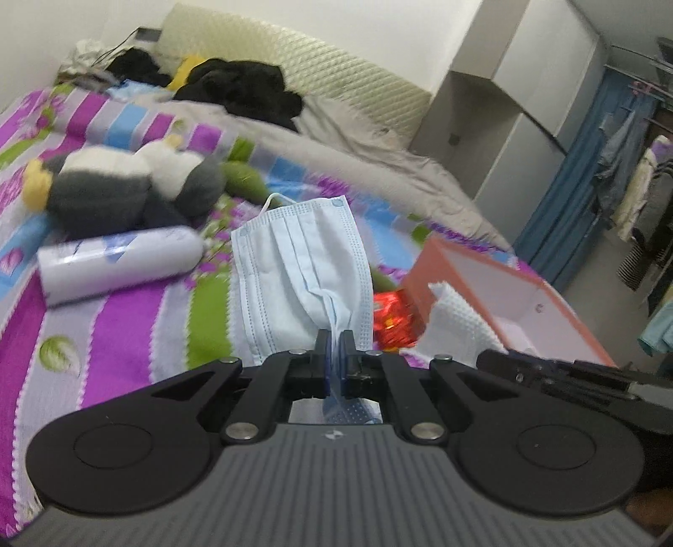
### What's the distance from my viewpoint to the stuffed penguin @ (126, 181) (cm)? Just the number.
32.2

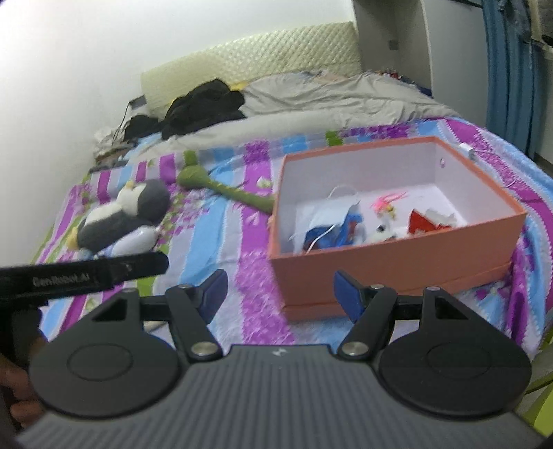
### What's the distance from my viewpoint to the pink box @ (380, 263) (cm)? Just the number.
25.2

